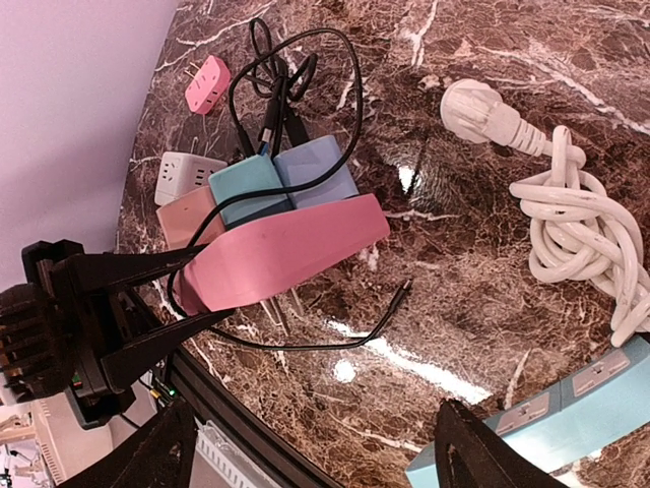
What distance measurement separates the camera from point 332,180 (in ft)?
0.674

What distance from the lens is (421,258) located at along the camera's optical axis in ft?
0.737

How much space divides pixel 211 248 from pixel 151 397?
1.421 ft

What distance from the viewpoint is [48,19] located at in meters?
0.365

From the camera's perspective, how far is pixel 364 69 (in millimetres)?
255

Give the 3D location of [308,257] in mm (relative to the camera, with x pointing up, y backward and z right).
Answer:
(-6, -149, -3)

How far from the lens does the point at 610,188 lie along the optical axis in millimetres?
150

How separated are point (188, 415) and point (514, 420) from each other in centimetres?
17.0

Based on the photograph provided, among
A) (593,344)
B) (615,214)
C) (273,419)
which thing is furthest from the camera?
(273,419)

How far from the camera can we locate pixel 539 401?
15.8 centimetres

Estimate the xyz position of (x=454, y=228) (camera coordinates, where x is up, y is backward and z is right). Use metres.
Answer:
(0.011, -0.212, 0.089)

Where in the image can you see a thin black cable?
(304, 347)

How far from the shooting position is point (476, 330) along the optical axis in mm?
200

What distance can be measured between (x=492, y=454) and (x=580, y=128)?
0.194m

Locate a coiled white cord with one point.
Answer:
[580, 224]

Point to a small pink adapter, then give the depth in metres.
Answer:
(209, 84), 0.360 metres

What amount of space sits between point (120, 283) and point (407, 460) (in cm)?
22.9

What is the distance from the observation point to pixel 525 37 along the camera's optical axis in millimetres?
176

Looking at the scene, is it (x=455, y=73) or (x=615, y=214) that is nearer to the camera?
(x=615, y=214)

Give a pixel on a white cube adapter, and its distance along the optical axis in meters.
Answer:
[181, 174], 0.311 meters

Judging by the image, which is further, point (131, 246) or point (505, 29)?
point (131, 246)
